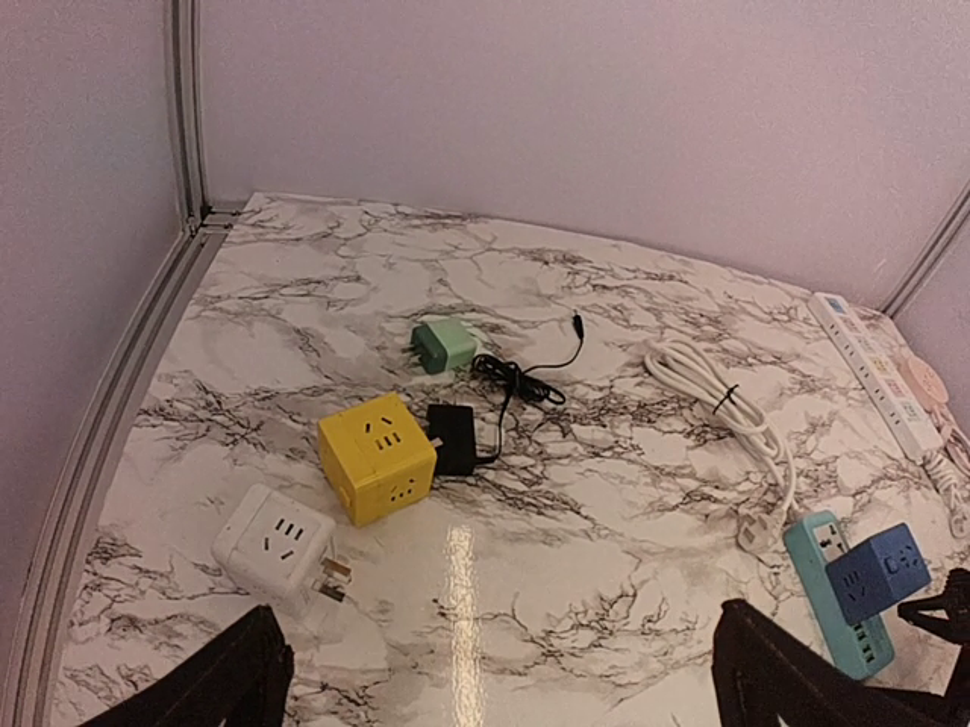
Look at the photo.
> Seen from the camera, to align the gripper with the green adapter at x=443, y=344, should I move the green adapter right or left?
Right
> Is the green adapter in the direction the gripper goes when it moves right in the camera image?
No
